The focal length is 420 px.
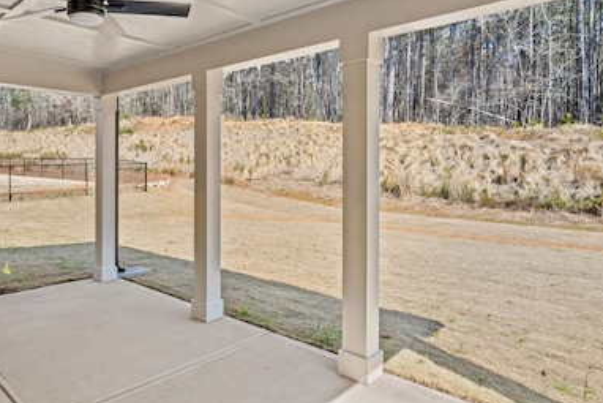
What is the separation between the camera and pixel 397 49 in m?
7.21

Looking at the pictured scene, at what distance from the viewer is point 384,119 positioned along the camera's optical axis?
24.1ft

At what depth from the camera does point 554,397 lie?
305 centimetres

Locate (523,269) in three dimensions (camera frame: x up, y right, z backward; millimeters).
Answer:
(-669, 2206, -4972)

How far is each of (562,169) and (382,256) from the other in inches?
87.6

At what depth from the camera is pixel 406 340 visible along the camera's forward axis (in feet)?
12.3

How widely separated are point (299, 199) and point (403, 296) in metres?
4.27

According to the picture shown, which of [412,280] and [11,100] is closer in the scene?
[412,280]

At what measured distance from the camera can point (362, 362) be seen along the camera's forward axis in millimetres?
2904

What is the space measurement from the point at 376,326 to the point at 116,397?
1.69 metres

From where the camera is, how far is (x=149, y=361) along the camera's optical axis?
293cm

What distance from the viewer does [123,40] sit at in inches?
135

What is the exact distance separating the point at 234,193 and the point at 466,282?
5.55 m

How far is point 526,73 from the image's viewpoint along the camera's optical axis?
582 centimetres

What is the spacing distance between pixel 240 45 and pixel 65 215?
7.24 metres

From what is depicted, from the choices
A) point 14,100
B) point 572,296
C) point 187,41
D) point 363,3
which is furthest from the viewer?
point 14,100

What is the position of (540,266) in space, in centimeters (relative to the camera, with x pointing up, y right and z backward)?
(-62, 234, -491)

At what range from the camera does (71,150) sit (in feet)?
40.1

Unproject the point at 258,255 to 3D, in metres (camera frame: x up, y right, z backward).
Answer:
(-0.80, -0.73, -6.55)

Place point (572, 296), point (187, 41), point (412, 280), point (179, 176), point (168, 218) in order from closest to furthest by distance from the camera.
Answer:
point (187, 41) < point (572, 296) < point (412, 280) < point (168, 218) < point (179, 176)

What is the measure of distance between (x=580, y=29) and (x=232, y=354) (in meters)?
5.35

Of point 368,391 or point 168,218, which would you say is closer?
point 368,391

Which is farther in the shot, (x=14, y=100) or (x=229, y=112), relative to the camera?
(x=14, y=100)
